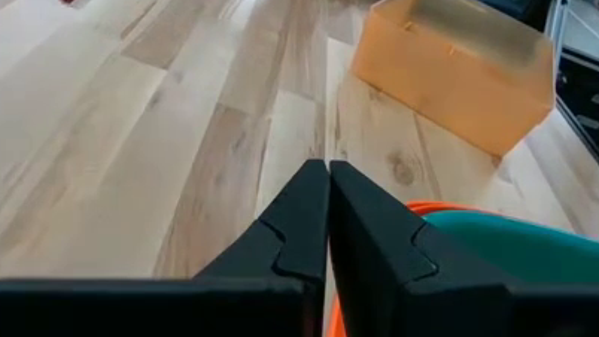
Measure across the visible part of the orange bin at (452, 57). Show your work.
Real size ≈ 17.8 cm
Opposite edges: (370, 15), (548, 111)
Size in pixels = √((548 - 370)² + (111 - 15)²) = 202 px
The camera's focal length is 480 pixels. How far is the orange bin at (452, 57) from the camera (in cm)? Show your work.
Distance from the camera = focal length · real size / size in pixels = 480 · 17.8 / 202 = 42.3 cm
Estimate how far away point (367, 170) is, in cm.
35.8
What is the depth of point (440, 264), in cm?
6.2
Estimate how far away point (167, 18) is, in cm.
43.0
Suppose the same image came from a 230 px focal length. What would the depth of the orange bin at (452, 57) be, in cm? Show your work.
Distance from the camera = focal length · real size / size in pixels = 230 · 17.8 / 202 = 20.3 cm
